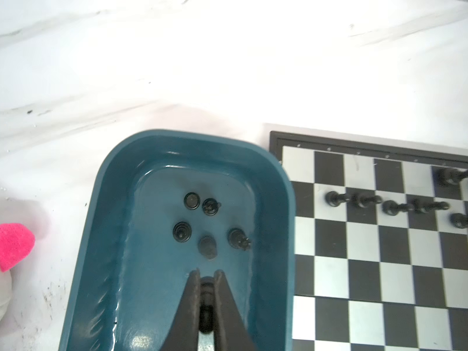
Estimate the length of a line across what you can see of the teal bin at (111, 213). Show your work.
Real span ≈ 16.5 cm
Edges: (81, 239), (294, 243)
Span in the image = √((294 − 81)² + (243 − 239)²) = 213 px
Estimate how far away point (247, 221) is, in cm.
21.8
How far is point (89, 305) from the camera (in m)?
0.159
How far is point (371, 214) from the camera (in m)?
0.216
